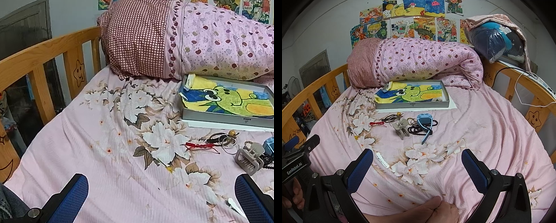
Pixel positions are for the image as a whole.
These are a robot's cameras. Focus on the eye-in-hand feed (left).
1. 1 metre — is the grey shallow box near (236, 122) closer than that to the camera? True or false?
true
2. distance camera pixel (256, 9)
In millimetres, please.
~966 millimetres
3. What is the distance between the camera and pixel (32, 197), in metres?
~0.242 metres
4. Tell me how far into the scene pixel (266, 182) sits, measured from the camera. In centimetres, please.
~25.5 centimetres
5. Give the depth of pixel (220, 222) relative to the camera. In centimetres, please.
~20.3 centimetres
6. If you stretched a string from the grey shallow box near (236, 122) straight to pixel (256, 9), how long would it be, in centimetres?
~120.2 centimetres
